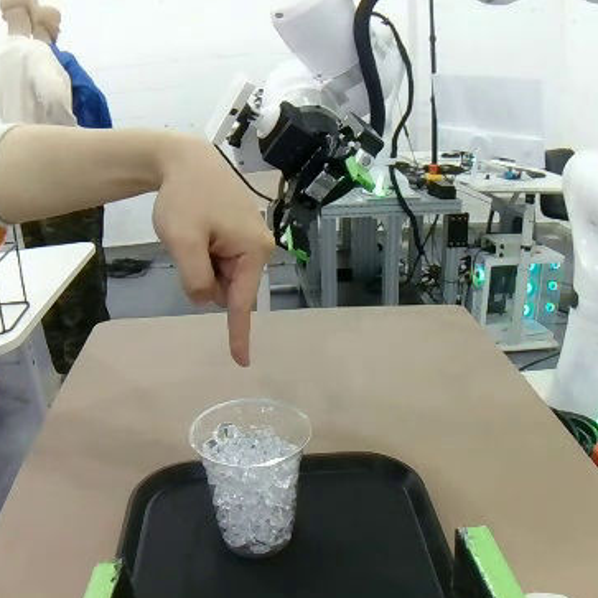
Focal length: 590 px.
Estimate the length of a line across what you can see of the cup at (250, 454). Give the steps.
Real span ≈ 12.4 cm
Edges: (250, 399), (250, 554)
Apparent span = 554 - 399 = 155 px
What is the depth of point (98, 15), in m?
3.345
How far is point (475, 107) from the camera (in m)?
2.282
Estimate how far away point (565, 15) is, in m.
3.533
